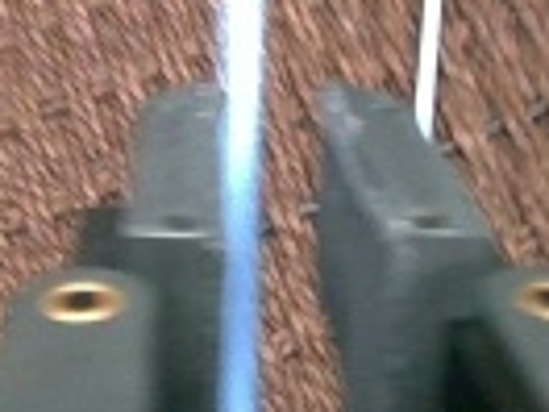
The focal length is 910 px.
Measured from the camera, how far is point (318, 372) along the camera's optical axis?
21.4cm

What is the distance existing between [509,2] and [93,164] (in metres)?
0.116

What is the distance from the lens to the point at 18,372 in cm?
6.3

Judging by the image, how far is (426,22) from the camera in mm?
238

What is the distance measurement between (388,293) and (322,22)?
171 millimetres

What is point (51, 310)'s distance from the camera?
0.071 meters

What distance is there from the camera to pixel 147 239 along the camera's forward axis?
0.247 ft

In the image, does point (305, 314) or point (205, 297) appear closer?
point (205, 297)

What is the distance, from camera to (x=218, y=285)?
0.076 m

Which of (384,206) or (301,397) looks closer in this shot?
(384,206)

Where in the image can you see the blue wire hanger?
(243, 27)

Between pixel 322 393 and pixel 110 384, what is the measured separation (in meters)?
0.156

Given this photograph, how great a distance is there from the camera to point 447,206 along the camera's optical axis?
8.2 centimetres

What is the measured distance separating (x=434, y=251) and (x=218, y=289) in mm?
18

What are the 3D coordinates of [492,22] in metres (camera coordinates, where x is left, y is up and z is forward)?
(-0.056, 0.048, 0.237)

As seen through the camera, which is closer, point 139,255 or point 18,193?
point 139,255

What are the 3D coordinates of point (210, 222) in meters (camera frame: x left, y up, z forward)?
(0.006, -0.001, 0.078)

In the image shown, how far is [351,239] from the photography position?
0.088 meters
